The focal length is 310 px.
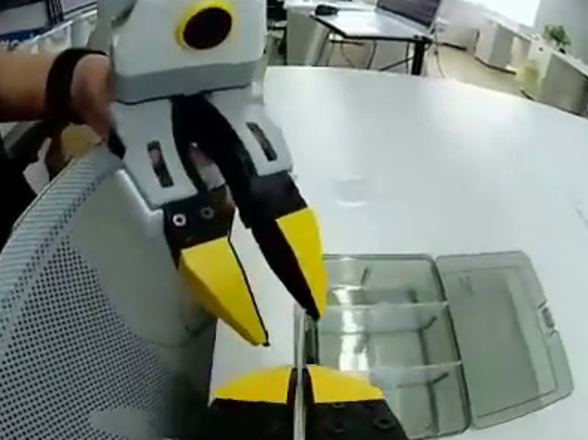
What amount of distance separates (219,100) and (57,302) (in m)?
0.17

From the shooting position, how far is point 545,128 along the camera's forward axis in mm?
619

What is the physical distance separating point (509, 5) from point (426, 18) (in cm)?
461.4

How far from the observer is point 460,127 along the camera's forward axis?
0.55 meters

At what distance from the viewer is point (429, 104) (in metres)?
0.61

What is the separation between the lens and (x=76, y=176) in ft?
0.61

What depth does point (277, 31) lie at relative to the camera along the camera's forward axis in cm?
338.1

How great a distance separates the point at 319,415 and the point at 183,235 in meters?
0.08

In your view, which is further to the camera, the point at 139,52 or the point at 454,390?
the point at 454,390

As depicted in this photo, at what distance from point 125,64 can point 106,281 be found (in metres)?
0.16

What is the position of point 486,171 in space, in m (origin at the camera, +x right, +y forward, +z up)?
(0.318, 0.448, 0.082)

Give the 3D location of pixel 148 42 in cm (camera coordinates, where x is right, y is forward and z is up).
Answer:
(-6.1, 10.7, 7.6)

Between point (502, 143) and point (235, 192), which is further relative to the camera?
point (502, 143)

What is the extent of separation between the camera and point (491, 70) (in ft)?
11.35

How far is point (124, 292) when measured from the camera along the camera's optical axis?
0.21 metres

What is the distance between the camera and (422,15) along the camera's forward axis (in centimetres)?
69.6

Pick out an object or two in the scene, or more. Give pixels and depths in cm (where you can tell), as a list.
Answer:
- clear guide fixture (442, 333)
- white table (457, 162): 46.1 cm
- thin clear divider (308, 338)
